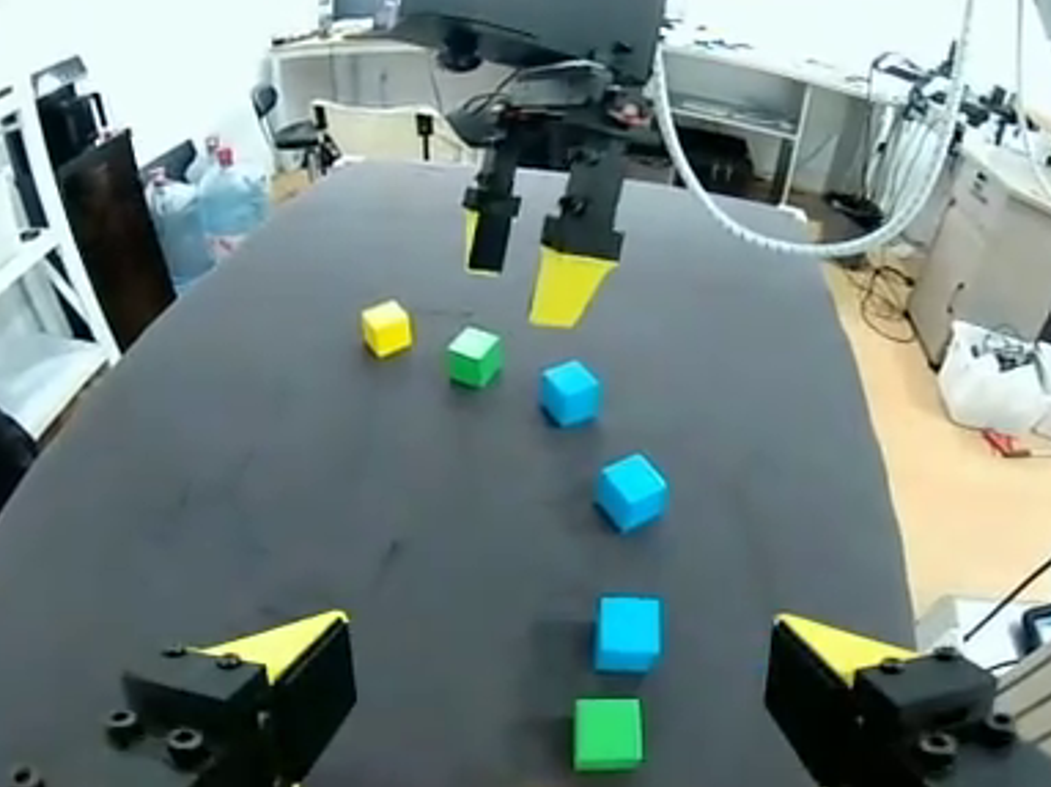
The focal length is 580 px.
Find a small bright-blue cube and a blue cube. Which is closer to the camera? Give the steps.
Small bright-blue cube: at (632, 489), depth: about 33.9 cm
Blue cube: at (627, 634), depth: about 27.2 cm
Compare the depths: 27.2 < 33.9
Closer: blue cube
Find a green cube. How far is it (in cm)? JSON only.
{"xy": [607, 722], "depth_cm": 23.9}
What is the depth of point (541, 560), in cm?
33.5
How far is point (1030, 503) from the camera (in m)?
1.330
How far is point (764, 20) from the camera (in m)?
2.184
